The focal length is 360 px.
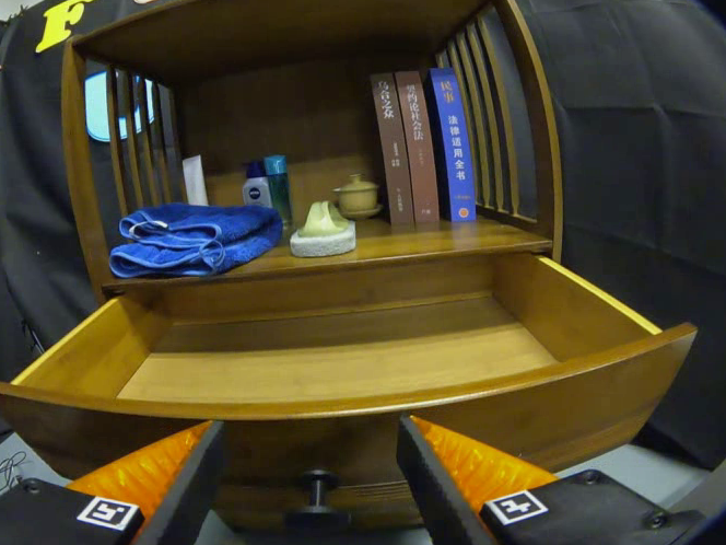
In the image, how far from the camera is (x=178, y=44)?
358 mm

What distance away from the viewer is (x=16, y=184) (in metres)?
0.744

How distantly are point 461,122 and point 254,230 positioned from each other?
34.0cm

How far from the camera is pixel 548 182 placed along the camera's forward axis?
13.45 inches

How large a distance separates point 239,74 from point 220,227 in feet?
1.469

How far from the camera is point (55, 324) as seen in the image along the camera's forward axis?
37.08 inches

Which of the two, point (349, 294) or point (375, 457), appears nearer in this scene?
point (375, 457)

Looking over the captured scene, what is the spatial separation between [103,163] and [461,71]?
100.4 centimetres

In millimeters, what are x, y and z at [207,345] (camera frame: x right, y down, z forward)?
(-198, 108, 420)

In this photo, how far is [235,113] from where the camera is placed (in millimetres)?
598

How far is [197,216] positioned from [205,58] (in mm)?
336

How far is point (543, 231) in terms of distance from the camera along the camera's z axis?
1.230 feet

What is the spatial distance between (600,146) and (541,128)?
0.600m

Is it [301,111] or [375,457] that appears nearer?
[375,457]

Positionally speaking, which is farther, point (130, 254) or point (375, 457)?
point (130, 254)

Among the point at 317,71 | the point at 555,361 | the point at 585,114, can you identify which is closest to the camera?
the point at 555,361

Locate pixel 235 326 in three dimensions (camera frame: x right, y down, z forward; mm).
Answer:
(-173, 86, 464)

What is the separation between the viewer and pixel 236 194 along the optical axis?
0.650 m

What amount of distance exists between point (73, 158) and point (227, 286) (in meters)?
0.281

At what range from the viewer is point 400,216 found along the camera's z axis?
52.6 centimetres

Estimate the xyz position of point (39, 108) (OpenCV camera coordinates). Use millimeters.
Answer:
(-1067, -674, 707)

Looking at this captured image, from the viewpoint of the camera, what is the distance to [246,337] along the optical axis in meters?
0.436

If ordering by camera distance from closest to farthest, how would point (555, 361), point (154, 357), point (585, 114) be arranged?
point (555, 361) → point (154, 357) → point (585, 114)
